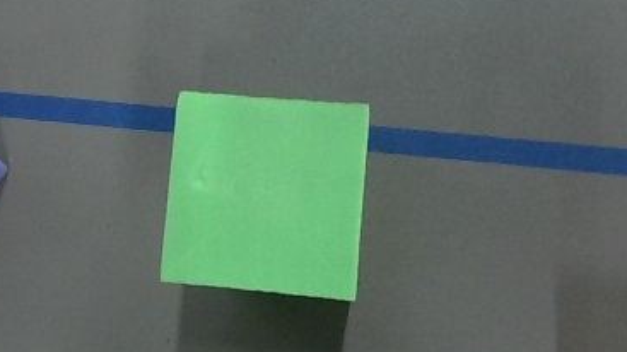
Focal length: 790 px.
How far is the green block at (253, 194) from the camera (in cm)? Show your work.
Actual size ≈ 5.5 cm
Endpoints: (169, 188), (361, 203)
Apparent size = √((361 - 169)² + (203 - 188)²) = 193 px
Depth = focal length × actual size / apparent size = 790 × 5.5 / 193 = 22.5 cm
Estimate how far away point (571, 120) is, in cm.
27.8
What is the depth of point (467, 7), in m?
0.283
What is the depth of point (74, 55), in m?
0.293
